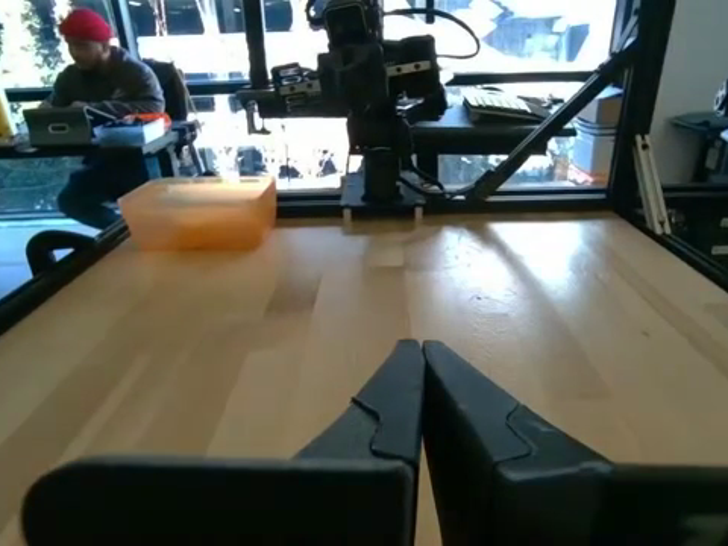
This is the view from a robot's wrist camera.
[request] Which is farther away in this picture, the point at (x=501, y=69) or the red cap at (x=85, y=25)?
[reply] the point at (x=501, y=69)
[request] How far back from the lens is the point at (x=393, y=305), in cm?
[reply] about 49.8 centimeters
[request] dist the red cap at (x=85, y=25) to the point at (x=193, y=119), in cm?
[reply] about 66.4 centimeters
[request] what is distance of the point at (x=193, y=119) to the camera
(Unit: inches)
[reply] about 103.1 inches
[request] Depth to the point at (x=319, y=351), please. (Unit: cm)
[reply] about 42.6 centimeters
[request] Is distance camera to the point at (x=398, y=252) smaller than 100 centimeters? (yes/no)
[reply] yes
